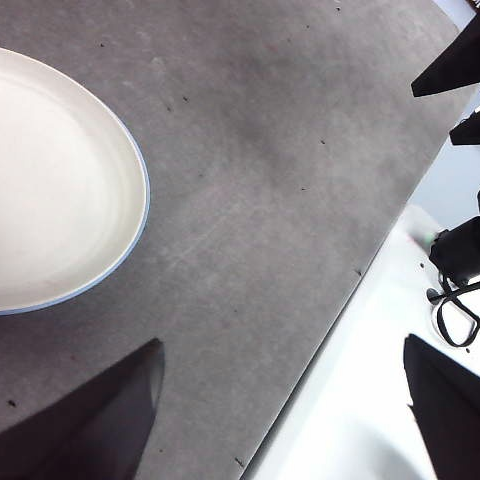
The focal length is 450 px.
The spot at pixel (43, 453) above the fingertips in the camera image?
no
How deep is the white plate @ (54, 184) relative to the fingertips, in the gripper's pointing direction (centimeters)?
22.5
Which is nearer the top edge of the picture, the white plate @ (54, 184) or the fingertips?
the white plate @ (54, 184)
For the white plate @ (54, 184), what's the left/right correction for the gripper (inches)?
6.7 left
